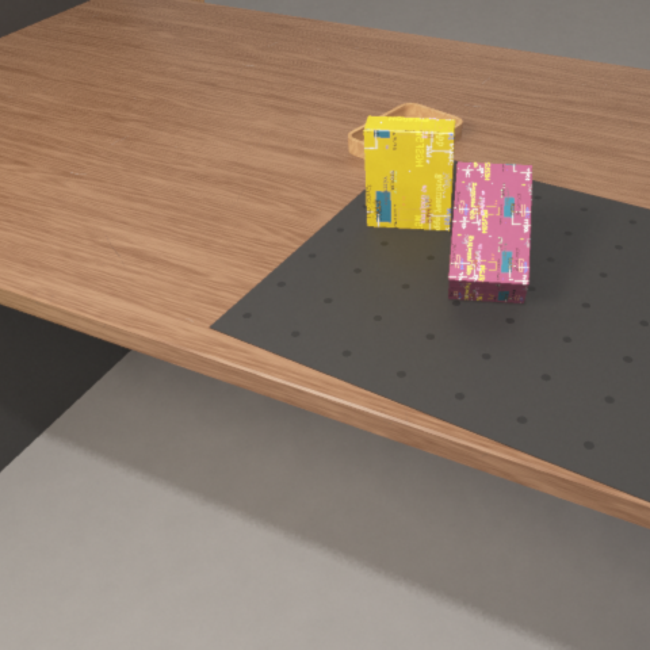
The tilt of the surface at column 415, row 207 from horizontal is 90 degrees.
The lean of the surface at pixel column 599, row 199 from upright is 87 degrees.
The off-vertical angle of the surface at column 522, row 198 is 62 degrees.
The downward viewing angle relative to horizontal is 40 degrees.
